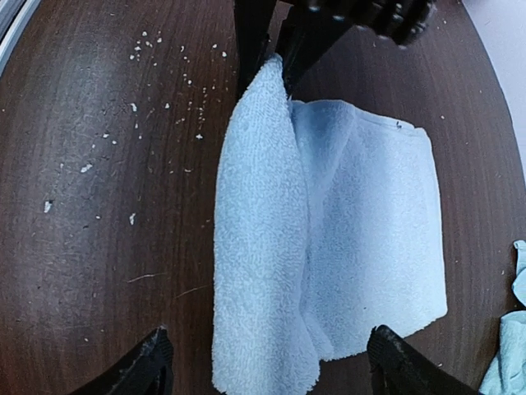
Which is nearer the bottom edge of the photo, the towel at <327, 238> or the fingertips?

The fingertips are nearer the bottom of the photo than the towel at <327, 238>.

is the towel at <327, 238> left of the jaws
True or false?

False.

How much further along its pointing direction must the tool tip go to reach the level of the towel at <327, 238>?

The gripper's remaining advance to be level with the towel at <327, 238> is 9.1 centimeters.

